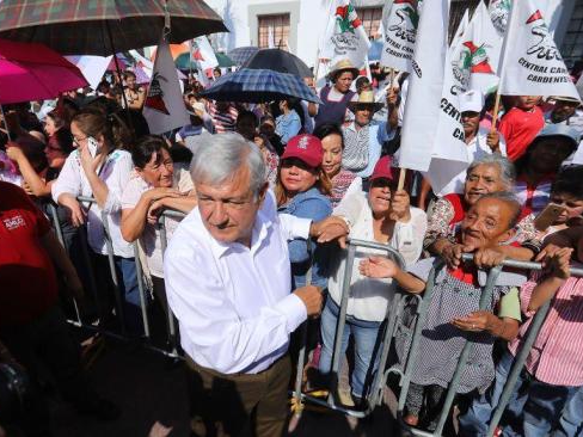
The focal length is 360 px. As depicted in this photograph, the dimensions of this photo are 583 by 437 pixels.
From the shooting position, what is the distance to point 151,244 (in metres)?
2.63

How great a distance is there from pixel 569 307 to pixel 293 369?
203 cm

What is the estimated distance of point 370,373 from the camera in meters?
2.88

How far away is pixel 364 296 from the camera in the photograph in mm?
2491

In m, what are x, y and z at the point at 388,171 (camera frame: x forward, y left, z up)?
(2.56, -0.66, 0.33)

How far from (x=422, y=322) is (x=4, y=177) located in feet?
12.5

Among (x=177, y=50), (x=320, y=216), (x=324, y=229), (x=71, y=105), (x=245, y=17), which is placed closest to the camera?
(x=324, y=229)

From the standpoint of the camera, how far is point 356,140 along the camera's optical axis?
15.9 feet

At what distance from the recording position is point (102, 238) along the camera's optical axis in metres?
2.87

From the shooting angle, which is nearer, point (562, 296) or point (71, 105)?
point (562, 296)

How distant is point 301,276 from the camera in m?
2.60

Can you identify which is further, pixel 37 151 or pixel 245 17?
pixel 245 17

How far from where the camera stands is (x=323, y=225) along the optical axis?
2.09m

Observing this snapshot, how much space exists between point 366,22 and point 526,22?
13.8 metres

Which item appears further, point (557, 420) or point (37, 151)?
point (37, 151)

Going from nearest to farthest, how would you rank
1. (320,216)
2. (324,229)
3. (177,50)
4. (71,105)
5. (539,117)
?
(324,229) < (320,216) < (539,117) < (71,105) < (177,50)

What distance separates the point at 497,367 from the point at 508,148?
119 inches

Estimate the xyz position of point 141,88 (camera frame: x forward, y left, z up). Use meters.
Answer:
(6.54, 2.85, 2.46)

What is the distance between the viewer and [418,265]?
7.38ft

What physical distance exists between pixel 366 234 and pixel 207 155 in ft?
4.70

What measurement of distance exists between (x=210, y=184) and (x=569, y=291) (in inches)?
81.5

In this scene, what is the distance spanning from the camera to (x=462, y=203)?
3147 mm

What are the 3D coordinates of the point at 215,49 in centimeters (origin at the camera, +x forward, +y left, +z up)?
(1648, 359, 791)
